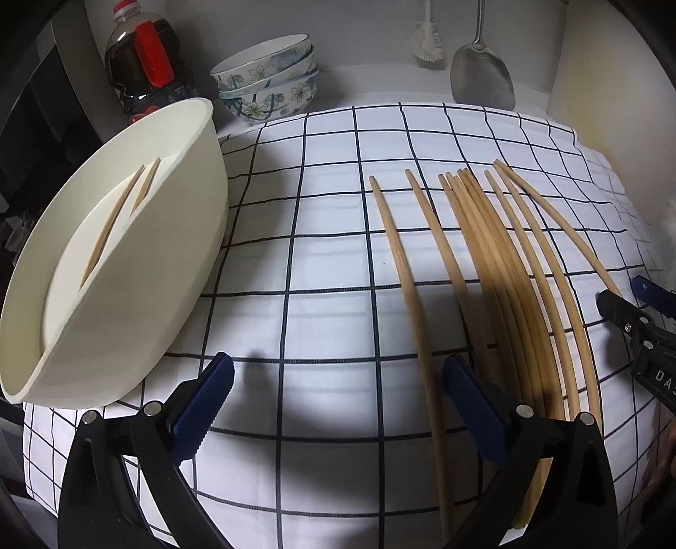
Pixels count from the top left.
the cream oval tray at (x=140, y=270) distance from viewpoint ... 8.2cm
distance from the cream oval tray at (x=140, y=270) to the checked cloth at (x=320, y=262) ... 9.9cm
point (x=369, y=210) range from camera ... 16.9cm
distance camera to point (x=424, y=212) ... 16.2cm
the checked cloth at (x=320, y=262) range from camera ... 15.2cm
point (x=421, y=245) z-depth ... 15.0cm
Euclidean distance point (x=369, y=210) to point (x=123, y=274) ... 14.7cm
